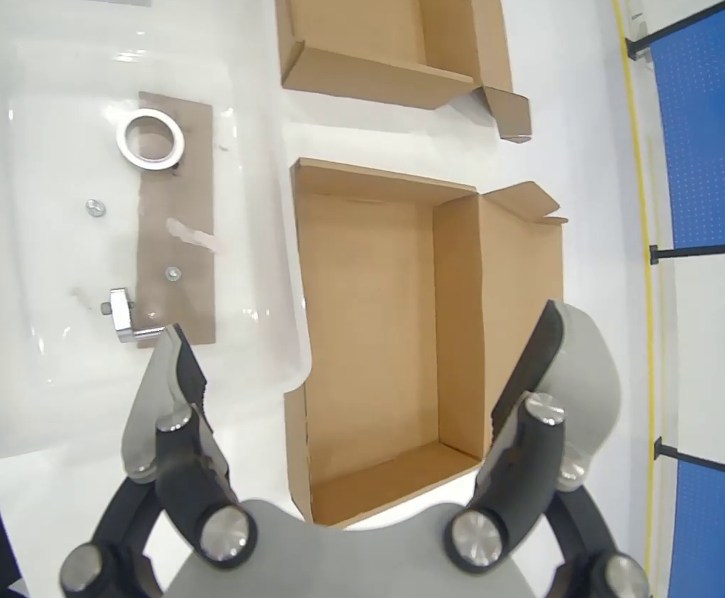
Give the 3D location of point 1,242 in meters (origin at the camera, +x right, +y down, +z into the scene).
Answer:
(-0.259, -0.041, 0.218)

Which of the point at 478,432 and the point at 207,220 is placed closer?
the point at 207,220

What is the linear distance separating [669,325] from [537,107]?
1.899 m

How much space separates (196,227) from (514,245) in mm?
396

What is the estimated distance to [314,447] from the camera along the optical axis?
1.142 ft

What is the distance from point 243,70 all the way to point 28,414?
34.4 centimetres

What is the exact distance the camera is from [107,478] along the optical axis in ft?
0.833

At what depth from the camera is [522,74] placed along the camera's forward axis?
174.3 centimetres

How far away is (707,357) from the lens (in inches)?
90.05

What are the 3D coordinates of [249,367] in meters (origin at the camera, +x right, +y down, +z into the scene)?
(-0.103, 0.064, 0.317)

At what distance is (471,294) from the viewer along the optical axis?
0.397 meters

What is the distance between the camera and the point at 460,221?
403 mm

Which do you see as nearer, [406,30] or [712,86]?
[406,30]

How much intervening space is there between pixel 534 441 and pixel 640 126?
3339 millimetres

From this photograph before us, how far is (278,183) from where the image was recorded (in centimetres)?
24.0

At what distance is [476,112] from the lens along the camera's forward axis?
486 mm

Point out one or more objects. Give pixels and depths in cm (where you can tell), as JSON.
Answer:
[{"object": "brown cardboard strip", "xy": [178, 179], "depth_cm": 28.5}, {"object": "chrome metal bracket", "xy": [127, 320], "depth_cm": 26.0}, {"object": "silver metal ring", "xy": [151, 137]}]

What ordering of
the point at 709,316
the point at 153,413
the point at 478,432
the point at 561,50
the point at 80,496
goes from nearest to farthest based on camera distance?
the point at 153,413, the point at 80,496, the point at 478,432, the point at 561,50, the point at 709,316
